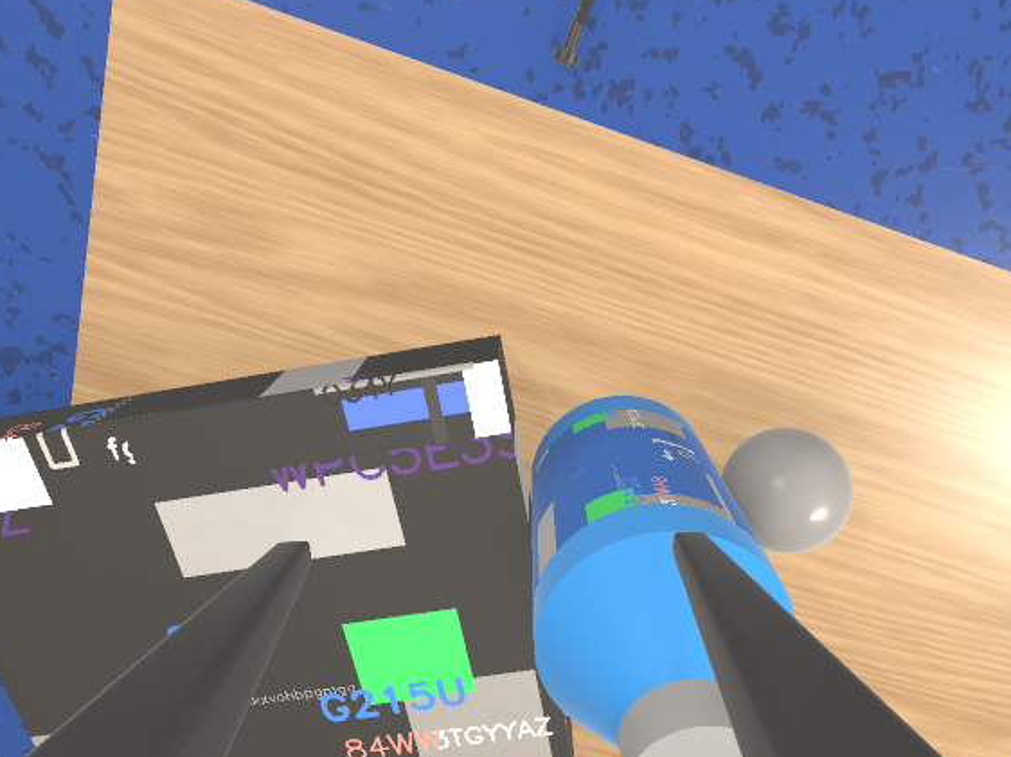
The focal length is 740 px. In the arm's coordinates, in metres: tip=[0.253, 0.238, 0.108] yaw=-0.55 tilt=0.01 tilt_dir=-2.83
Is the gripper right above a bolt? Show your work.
Bolt: at (576, 29)
Spot straight below the gripper: (508, 340)
Error right in the image: about 0.023 m
Error up in the image: about 0.094 m
Image right, in the arm's axes = (cos(yaw), sin(yaw)) = (cos(-0.55), sin(-0.55)) = (0.853, -0.523)
Image up, in the arm's axes = (-sin(yaw), cos(yaw)) = (0.523, 0.853)
Move = error right * image right + error up * image up = 0.023 * (0.853, -0.523) + 0.094 * (0.523, 0.853) = (0.069, 0.068) m
Goal = tip + move = (0.253, 0.238) + (0.069, 0.068) = (0.322, 0.306) m
Length of the move = sqrt(0.069^2 + 0.068^2) = 0.097 m
Lined up (within 0.02 m)? 0.097 >= 0.02, so no
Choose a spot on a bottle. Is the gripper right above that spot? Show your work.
Bottle: at (639, 608)
Spot straight below the gripper: (508, 340)
Error right in the image: about 0.030 m
Error up in the image: about -0.032 m
Image right, in the arm's axes = (cos(yaw), sin(yaw)) = (cos(-0.55), sin(-0.55)) = (0.853, -0.523)
Image up, in the arm's axes = (-sin(yaw), cos(yaw)) = (0.523, 0.853)
Move = error right * image right + error up * image up = 0.030 * (0.853, -0.523) + (-0.032) * (0.523, 0.853) = (0.009, -0.043) m
Goal = tip + move = (0.253, 0.238) + (0.009, -0.043) = (0.262, 0.195) m
Length of the move = sqrt(0.009^2 + (-0.043)^2) = 0.044 m
Lined up (within 0.02 m)? 0.044 >= 0.02, so no
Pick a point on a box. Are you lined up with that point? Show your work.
Box: at (234, 479)
Spot straight below the gripper: (508, 340)
Error right in the image: about -0.089 m
Error up in the image: about -0.036 m
Image right, in the arm's axes = (cos(yaw), sin(yaw)) = (cos(-0.55), sin(-0.55)) = (0.853, -0.523)
Image up, in the arm's axes = (-sin(yaw), cos(yaw)) = (0.523, 0.853)
Move = error right * image right + error up * image up = -0.089 * (0.853, -0.523) + (-0.036) * (0.523, 0.853) = (-0.095, 0.016) m
Goal = tip + move = (0.253, 0.238) + (-0.095, 0.016) = (0.158, 0.254) m
Length of the move = sqrt((-0.095)^2 + 0.016^2) = 0.096 m
Lined up (within 0.02 m)? 0.096 >= 0.02, so no
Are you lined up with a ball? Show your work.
Ball: at (790, 488)
Spot straight below the gripper: (508, 340)
Error right in the image: about 0.088 m
Error up in the image: about -0.039 m
Image right, in the arm's axes = (cos(yaw), sin(yaw)) = (cos(-0.55), sin(-0.55)) = (0.853, -0.523)
Image up, in the arm's axes = (-sin(yaw), cos(yaw)) = (0.523, 0.853)
Move = error right * image right + error up * image up = 0.088 * (0.853, -0.523) + (-0.039) * (0.523, 0.853) = (0.055, -0.079) m
Goal = tip + move = (0.253, 0.238) + (0.055, -0.079) = (0.308, 0.159) m
Length of the move = sqrt(0.055^2 + (-0.079)^2) = 0.096 m
Lined up (within 0.02 m)? 0.096 >= 0.02, so no
